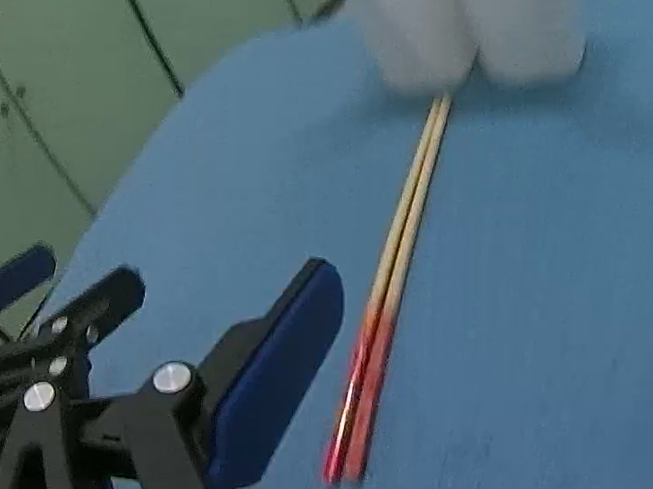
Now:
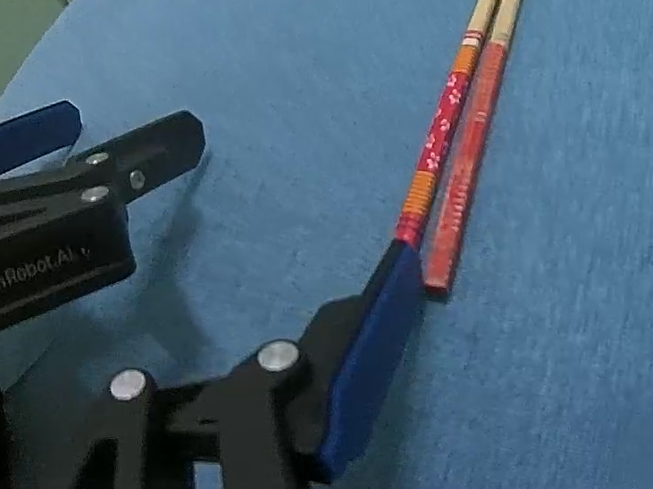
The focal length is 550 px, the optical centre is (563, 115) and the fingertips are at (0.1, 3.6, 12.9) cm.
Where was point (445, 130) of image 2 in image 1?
[356, 375]
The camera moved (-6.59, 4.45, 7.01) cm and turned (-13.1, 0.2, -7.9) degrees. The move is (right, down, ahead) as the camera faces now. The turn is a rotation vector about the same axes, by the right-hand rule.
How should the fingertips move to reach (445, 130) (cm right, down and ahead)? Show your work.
Same point in image 1: (356, 375)
Lens distortion: too large to triangulate
Depth: about 14.9 cm
Right of the camera = (x - centre x) * depth / focal length = (445 - 563) * 14.9 / 550 = -3.2 cm
Down from the camera = (y - centre y) * depth / focal length = (130 - 115) * 14.9 / 550 = 0.4 cm
From the fingertips = (right, down, depth) - fingertips = (-3.2, 0.4, 14.9) - (0.1, 3.6, 12.9) = (-3.3, -3.2, 2.0) cm
Is that point where the fingertips would close? no
